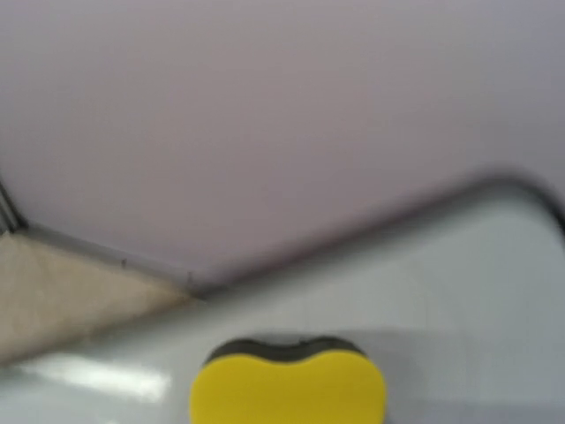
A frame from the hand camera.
Could you estimate how far point <143, 146> is from the camera?
43.0 centimetres.

dist the sponge @ <289, 389> to the board @ <459, 291>?
5.3 centimetres.

Depth reading at point <126, 254>?
56.5 centimetres.

Quick one: depth of point <105, 291>?
49.2 centimetres.

Can you see whether the board @ <459, 291> or point <518, 46> is farther from the camera?
Point <518, 46>.

What's the distance to point <253, 138> from the camera position?
36.3 centimetres.

Measure how far point <306, 57> and point <253, 138> are from each other.
8.7 centimetres.

Report the depth value at the sponge @ <289, 389>.
8.0 centimetres.

